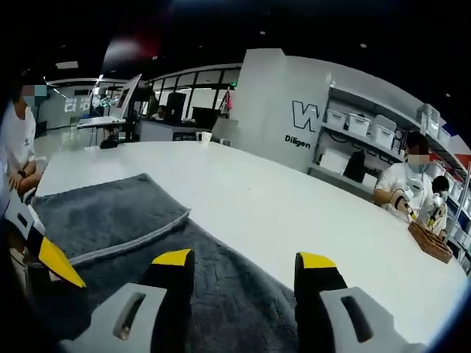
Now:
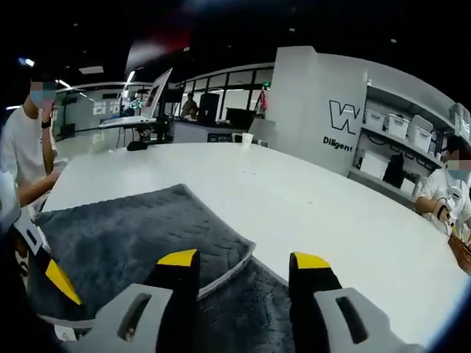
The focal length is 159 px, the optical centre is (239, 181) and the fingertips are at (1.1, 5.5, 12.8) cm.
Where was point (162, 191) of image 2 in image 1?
[130, 179]
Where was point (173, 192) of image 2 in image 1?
[138, 179]
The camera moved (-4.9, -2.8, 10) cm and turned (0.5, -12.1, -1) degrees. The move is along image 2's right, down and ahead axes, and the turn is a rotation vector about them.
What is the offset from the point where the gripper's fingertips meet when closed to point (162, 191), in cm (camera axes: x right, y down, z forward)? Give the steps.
In image 1: (130, 179)
Lens distortion: too large to triangulate
Depth ≈ 29.8 cm
Right of the camera ≈ -15.7 cm
Down from the camera ≈ 2.1 cm
Offset = (right, down, depth) - fingertips = (-15.7, 2.1, 29.8) - (1.1, 5.5, 12.8) = (-16.8, -3.4, 17.0) cm
Would the fingertips close on that exact spot? no
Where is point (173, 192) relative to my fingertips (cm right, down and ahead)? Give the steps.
In image 1: (138, 179)
Lens distortion: too large to triangulate
Depth ≈ 29.7 cm
Right of the camera ≈ -13.2 cm
Down from the camera ≈ 2.2 cm
Offset = (right, down, depth) - fingertips = (-13.2, 2.2, 29.7) - (1.1, 5.5, 12.8) = (-14.3, -3.3, 16.9) cm
Would the fingertips close on that exact spot? no
